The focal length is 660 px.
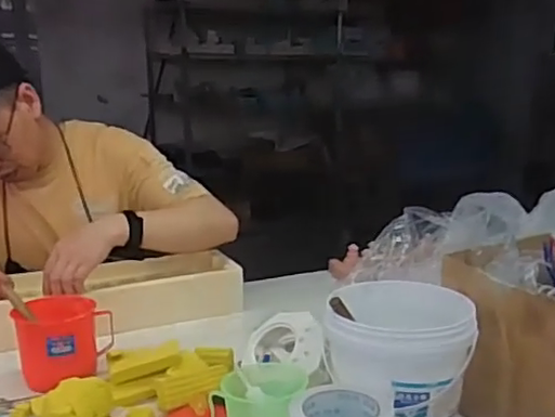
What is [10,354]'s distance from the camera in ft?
3.374

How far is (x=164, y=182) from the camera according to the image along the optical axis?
128.2cm

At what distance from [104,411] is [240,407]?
165 millimetres

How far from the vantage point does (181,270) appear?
1.301 metres

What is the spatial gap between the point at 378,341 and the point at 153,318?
0.581 m

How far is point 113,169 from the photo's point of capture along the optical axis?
1303 millimetres

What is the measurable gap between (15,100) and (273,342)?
61.3cm

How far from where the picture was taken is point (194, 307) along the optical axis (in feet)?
4.002

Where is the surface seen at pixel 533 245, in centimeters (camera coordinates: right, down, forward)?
(36.9, 5.5, 94.1)

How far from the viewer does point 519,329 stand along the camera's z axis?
29.78 inches

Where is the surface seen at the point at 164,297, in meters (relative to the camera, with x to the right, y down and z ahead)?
(-0.212, 0.170, 1.229)

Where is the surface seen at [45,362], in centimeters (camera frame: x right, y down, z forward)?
(-33.2, 22.2, 93.1)

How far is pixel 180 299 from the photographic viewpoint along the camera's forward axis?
1227 mm

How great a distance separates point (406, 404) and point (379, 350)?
0.220ft

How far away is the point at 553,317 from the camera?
2.307 ft

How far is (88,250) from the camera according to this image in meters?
1.072

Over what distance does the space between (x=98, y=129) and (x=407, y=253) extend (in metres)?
0.696

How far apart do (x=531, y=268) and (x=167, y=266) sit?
0.707m
